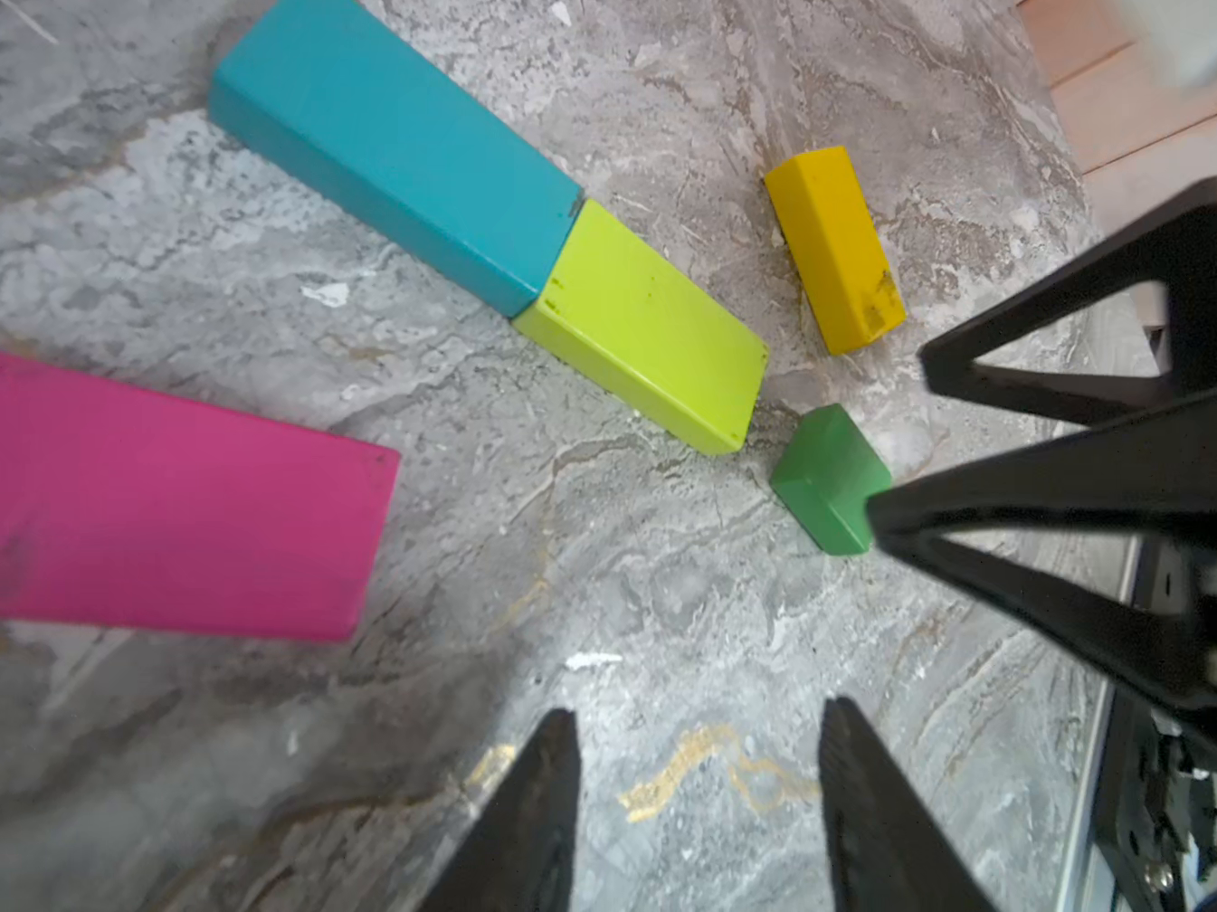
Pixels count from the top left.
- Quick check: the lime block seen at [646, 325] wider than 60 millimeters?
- No
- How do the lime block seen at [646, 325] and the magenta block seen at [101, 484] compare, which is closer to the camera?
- The magenta block
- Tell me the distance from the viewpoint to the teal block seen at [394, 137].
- 109 millimeters
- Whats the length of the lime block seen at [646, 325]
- 58 millimeters
